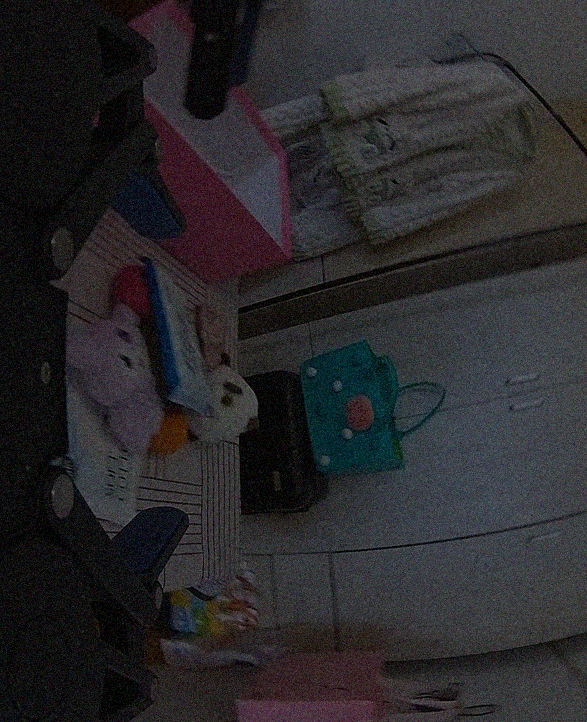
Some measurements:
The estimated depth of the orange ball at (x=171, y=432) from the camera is 34.6 cm.
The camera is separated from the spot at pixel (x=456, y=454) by 104.4 cm.
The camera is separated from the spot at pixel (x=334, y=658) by 80.4 cm.
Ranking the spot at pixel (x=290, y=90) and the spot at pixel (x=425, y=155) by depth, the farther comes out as the spot at pixel (x=290, y=90).
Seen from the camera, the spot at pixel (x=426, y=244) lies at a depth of 135.3 cm.
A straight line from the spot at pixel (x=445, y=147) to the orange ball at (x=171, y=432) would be 118.0 cm long.
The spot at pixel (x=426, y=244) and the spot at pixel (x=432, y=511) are 86.6 cm apart.
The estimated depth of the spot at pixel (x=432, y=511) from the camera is 102.6 cm.
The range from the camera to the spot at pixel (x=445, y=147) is 109.5 cm.
